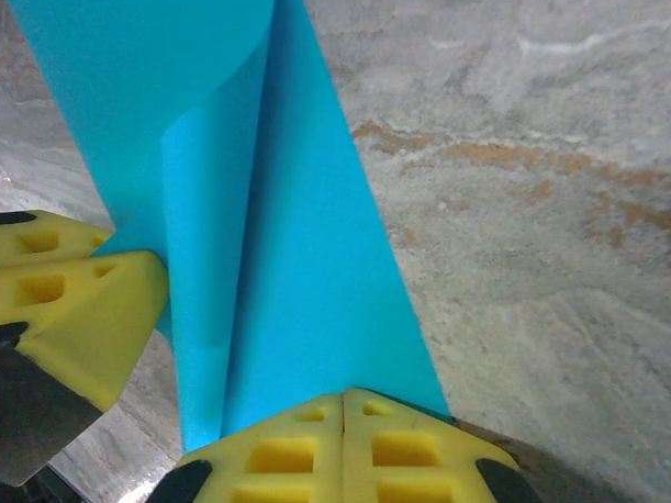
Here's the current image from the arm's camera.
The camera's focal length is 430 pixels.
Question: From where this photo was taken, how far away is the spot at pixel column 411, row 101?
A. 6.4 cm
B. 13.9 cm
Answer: A.

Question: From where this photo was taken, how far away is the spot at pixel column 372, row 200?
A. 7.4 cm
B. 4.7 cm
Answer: A.

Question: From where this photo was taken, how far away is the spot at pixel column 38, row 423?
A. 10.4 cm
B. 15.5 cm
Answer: A.

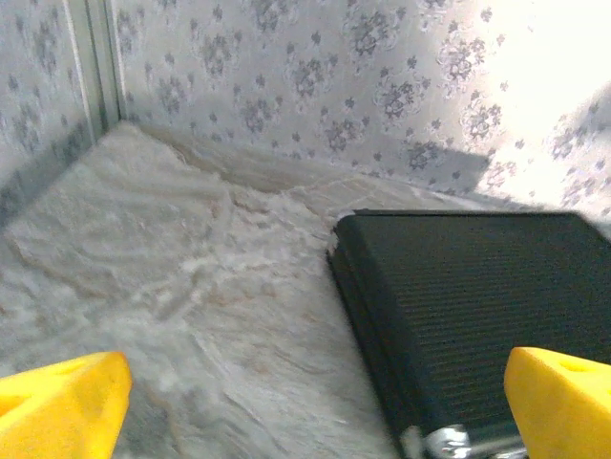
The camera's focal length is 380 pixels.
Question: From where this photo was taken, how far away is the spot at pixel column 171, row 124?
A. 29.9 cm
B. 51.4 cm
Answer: B.

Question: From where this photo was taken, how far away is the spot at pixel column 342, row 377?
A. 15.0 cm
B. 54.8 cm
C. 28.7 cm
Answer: C.

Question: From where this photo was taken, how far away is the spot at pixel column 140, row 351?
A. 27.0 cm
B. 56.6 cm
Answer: A.

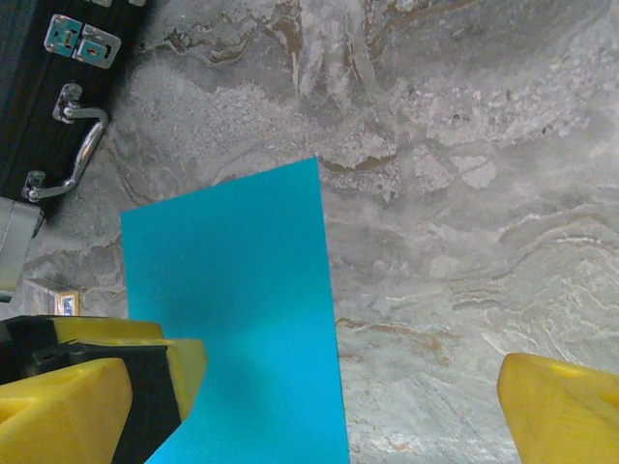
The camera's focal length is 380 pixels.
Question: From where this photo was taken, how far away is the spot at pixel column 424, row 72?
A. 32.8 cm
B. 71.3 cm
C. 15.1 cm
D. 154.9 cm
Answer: C.

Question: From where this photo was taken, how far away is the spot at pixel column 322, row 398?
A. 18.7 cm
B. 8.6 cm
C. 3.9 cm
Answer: A.

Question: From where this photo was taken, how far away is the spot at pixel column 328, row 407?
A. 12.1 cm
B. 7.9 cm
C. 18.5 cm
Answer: C.

